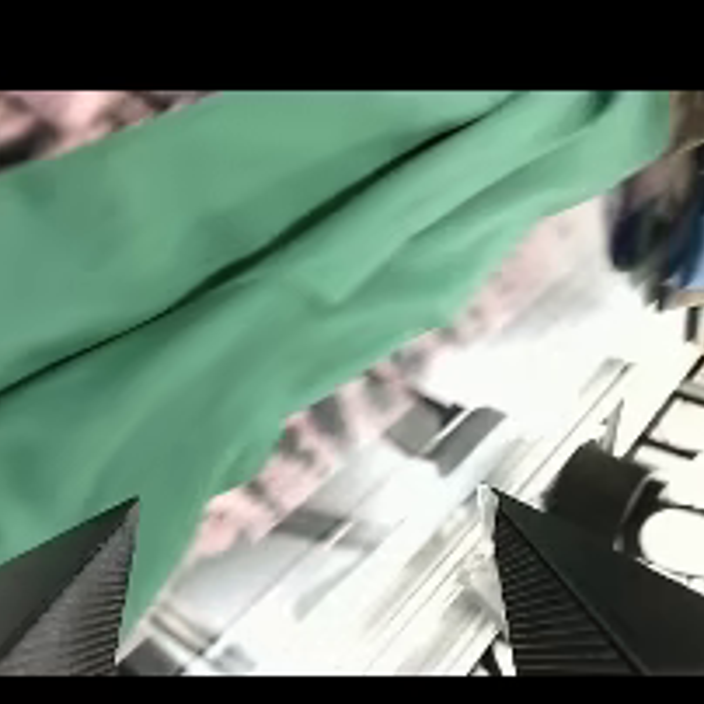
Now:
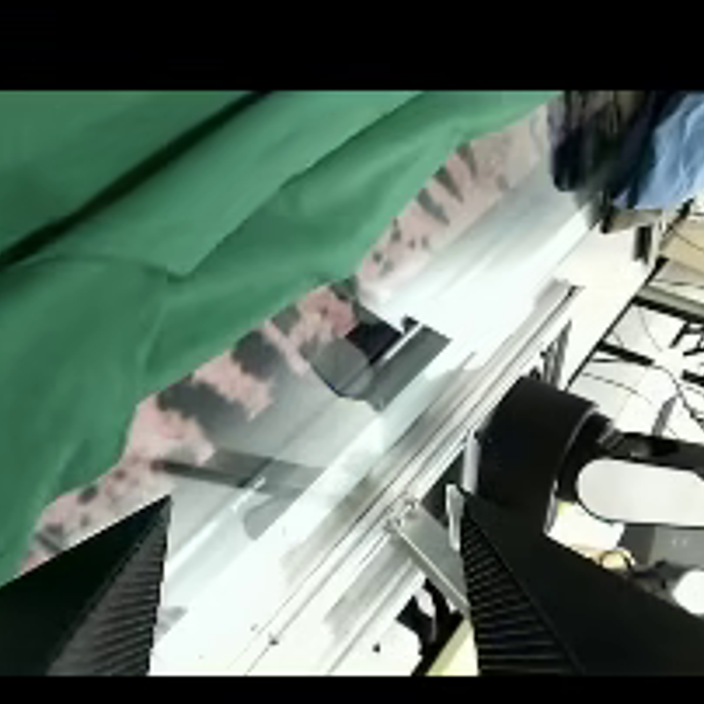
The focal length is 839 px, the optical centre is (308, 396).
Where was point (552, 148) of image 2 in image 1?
[611, 231]
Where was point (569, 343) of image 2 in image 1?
[621, 422]
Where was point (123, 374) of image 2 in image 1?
[279, 390]
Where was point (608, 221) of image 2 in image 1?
[661, 300]
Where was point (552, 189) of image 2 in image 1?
[611, 269]
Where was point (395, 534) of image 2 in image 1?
[466, 587]
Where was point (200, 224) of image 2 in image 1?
[348, 266]
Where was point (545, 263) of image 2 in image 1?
[602, 339]
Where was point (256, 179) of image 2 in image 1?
[391, 232]
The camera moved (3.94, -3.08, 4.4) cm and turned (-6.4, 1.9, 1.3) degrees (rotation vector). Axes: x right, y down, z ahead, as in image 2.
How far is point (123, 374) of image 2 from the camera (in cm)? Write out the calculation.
Same point in image 1: (279, 390)
Lens distortion: small
With the camera's turn undone = (279, 390) rotated by (6.4, -1.9, -1.3) degrees = (250, 297)
Disparity in x = 250 − 123 = 127 px
Pixels from centre = 250 − 308 = -58 px
Depth = (focal length × move right − pixels from centre × move ahead) ÷ disparity = (839 × 3.94 − (-58) × 4.4) ÷ 127 = (3305.66 − (-255.2)) ÷ 127 = 3560.86 ÷ 127 = 28.0 cm
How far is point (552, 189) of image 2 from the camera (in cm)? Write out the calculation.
Same point in image 1: (611, 269)
Lens distortion: small
With the camera's turn undone = (611, 269) rotated by (6.4, -1.9, -1.3) degrees = (583, 166)
Disparity in x = 583 − 552 = 31 px
Pixels from centre = 583 − 308 = 275 px
Depth = (focal length × move right − pixels from centre × move ahead) ÷ disparity = (839 × 3.94 − 275 × 4.4) ÷ 31 = (3305.66 − 1210) ÷ 31 = 2095.66 ÷ 31 = 67.6 cm
